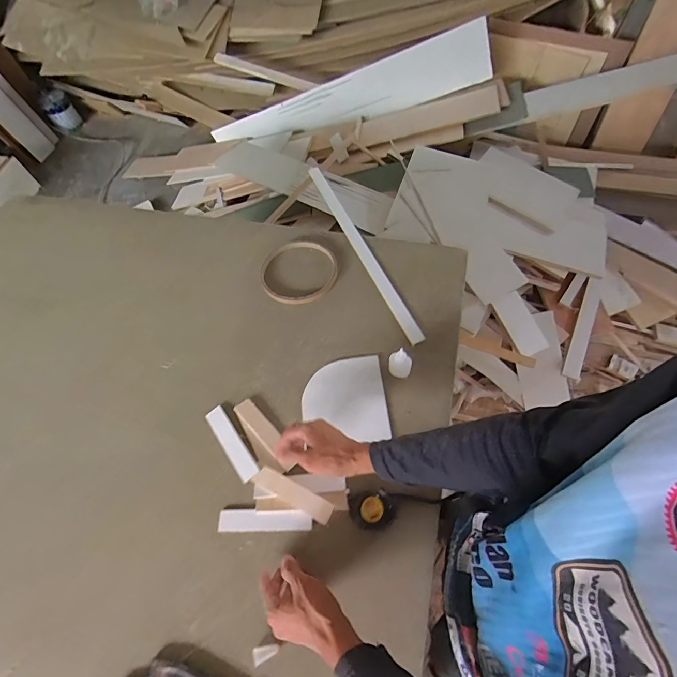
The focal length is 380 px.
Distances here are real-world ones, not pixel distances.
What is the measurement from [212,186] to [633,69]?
1756 millimetres

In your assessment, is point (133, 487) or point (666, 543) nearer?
point (666, 543)

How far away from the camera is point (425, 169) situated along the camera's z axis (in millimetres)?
1452

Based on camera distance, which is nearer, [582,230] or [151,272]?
[151,272]

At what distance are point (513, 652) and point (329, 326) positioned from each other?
21.64 inches

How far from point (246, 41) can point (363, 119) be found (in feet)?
2.332

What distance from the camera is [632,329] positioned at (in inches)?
53.54

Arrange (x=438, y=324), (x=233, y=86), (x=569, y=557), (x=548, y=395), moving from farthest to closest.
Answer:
1. (x=233, y=86)
2. (x=548, y=395)
3. (x=438, y=324)
4. (x=569, y=557)

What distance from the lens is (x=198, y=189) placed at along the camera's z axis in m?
1.971

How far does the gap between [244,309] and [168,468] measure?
0.319 metres

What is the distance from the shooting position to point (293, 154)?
5.985 feet

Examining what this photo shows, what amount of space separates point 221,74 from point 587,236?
5.988 feet

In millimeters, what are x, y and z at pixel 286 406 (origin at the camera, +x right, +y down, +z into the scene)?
(-95, 123, 692)

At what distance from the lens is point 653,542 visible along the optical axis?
23.4 cm

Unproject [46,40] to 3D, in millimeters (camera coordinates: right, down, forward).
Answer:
(-1527, -1560, 2001)

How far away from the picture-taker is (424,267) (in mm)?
792

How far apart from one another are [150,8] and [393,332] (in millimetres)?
2029

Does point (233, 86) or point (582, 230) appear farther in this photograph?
point (233, 86)

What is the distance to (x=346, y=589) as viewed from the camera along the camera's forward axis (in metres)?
0.566

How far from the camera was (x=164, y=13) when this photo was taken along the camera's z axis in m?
1.720

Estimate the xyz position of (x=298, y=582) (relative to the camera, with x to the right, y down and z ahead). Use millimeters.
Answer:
(-49, 302, 473)

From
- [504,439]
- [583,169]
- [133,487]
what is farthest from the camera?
[583,169]

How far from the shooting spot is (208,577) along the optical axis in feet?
1.893
